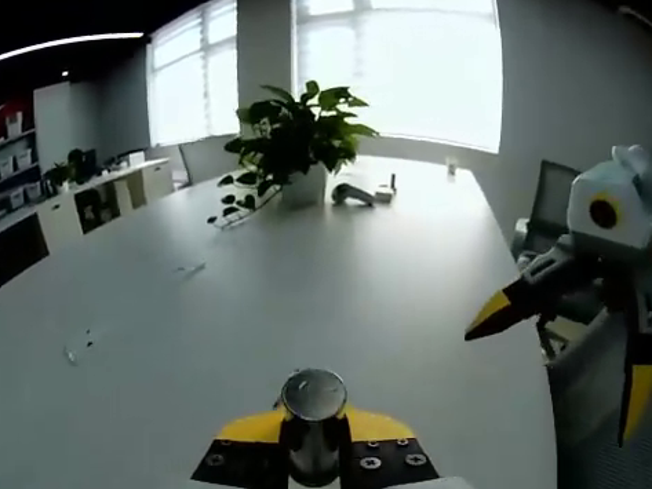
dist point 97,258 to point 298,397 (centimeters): 71.7
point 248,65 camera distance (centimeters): 242.0
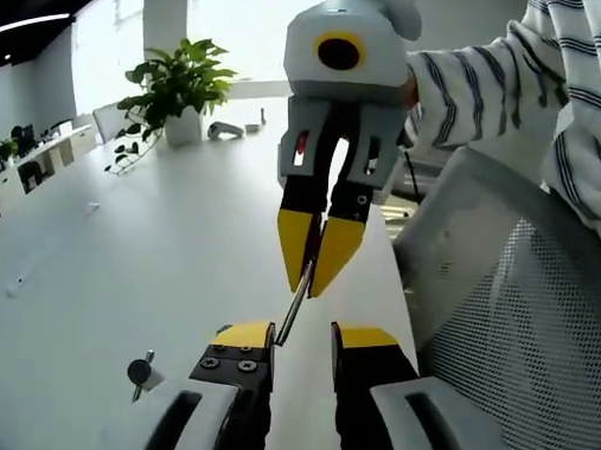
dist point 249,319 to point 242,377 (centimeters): 17.1
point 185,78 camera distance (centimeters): 61.3
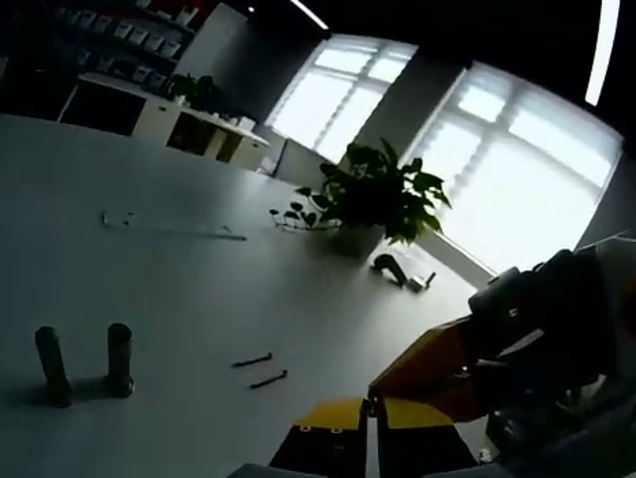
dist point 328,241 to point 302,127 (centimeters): 319.0
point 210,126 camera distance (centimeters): 347.9
